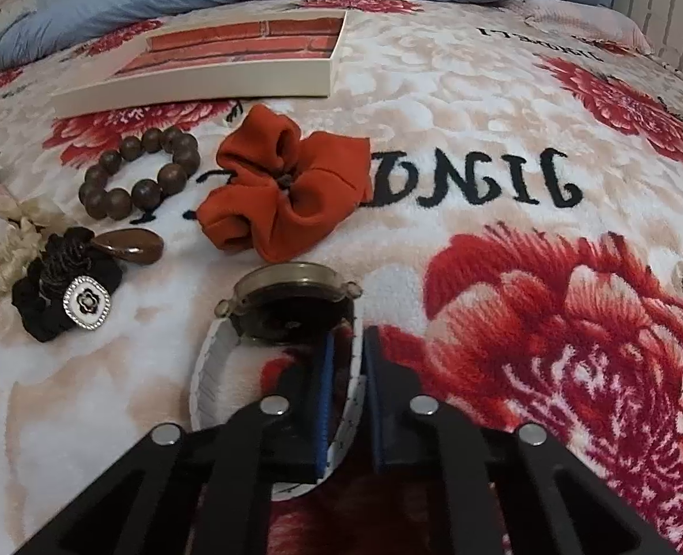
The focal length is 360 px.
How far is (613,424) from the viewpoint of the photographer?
8.9 centimetres

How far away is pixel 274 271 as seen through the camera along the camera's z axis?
0.115 m

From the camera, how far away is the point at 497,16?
0.590 meters

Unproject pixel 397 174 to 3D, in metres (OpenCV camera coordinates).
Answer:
(0.032, -0.058, 0.194)

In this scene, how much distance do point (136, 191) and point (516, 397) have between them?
0.214m

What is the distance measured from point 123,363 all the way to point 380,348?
10.0cm

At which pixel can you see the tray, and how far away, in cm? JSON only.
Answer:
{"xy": [207, 80], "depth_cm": 26.1}

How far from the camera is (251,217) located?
12.9cm

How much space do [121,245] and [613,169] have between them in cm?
33.2

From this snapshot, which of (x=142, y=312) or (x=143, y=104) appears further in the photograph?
(x=143, y=104)

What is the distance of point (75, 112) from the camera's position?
27.9cm

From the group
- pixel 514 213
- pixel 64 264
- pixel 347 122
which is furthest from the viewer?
pixel 347 122

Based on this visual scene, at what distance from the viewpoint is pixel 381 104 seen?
0.253 m

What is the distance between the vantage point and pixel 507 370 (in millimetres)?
112

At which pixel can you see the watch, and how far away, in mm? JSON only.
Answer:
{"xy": [288, 310], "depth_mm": 124}

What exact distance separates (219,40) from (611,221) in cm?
52.6

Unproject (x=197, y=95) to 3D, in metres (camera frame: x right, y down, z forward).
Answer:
(-0.133, -0.162, 0.274)

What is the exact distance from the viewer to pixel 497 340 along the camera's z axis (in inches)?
4.82
